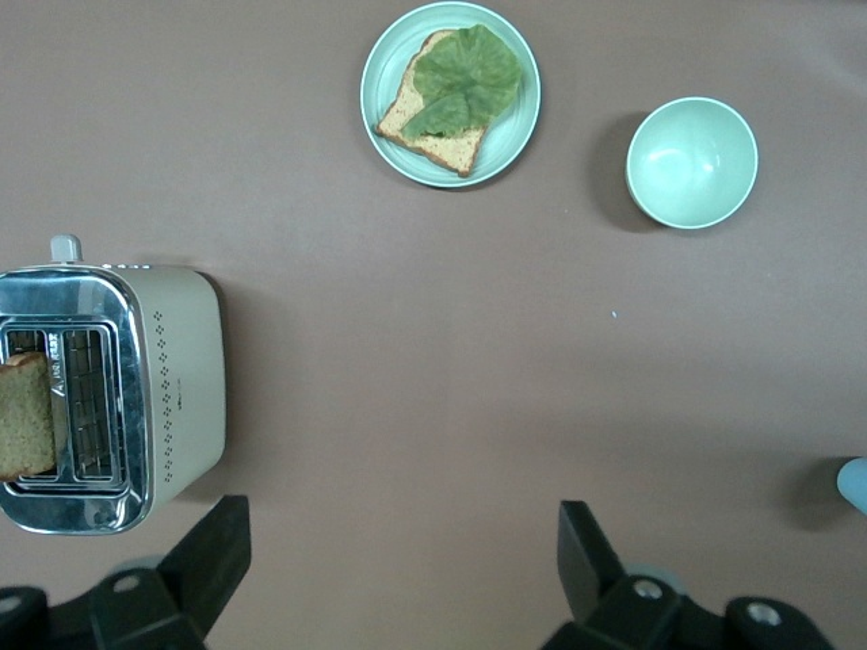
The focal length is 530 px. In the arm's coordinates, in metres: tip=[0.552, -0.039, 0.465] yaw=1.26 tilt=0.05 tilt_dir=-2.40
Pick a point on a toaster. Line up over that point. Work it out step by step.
Toaster: pixel (128, 335)
Going straight down, the gripper lands at: (446, 357)
Gap right in the image ≈ -0.277 m
Gap up in the image ≈ 0.044 m
Image right, in the arm's axes = (cos(yaw), sin(yaw)) = (cos(1.26), sin(1.26)) = (0.306, 0.952)
Image up, in the arm's axes = (-sin(yaw), cos(yaw)) = (-0.952, 0.306)
Move = gap right · image right + gap up · image up = -0.277 · (0.306, 0.952) + 0.044 · (-0.952, 0.306) = (-0.127, -0.250) m
New position = tip + move = (0.552, -0.039) + (-0.127, -0.250) = (0.425, -0.289) m
Distance to move = √((-0.127)² + (-0.250)²) = 0.280 m
Lined up before moving (within 0.02 m)? 0.280 ≥ 0.02, so no
